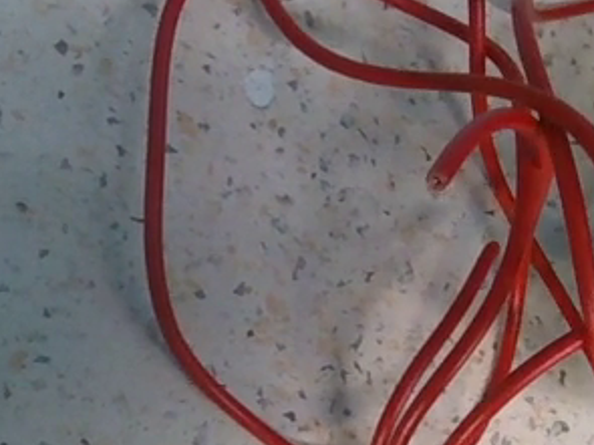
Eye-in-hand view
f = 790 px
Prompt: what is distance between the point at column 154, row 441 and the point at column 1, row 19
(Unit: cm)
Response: It's about 7.8 centimetres.

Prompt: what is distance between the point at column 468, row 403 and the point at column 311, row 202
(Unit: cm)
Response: It's about 5.8 centimetres.

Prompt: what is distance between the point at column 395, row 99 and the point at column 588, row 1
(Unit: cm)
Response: It's about 7.0 centimetres.

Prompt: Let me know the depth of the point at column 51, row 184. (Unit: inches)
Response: Approximately 5.3 inches.

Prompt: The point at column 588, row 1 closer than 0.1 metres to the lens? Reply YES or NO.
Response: NO.

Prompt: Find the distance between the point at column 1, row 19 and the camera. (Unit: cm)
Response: Around 13.3 centimetres.

